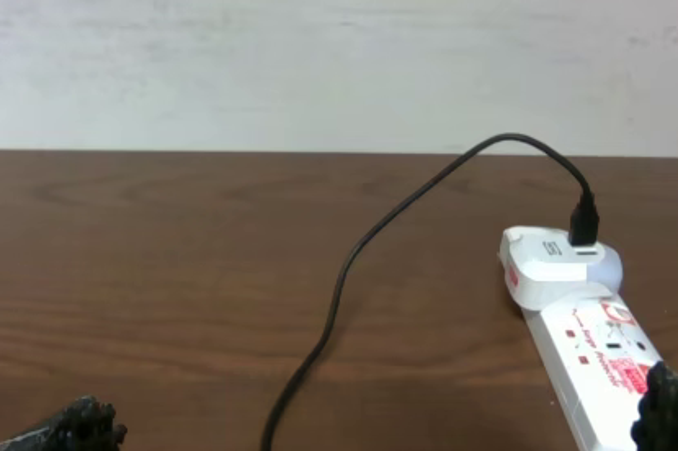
With col = 1 - int(2 * x / width), which index would the socket seen at <593, 375> get, column 0 or column 1?
Options: column 0 | column 1
column 0
Placing a thin print of this photo face up on a lightbox and looking down, which side would the socket seen at <593, 375> appear on: left or right?
Options: left | right
right
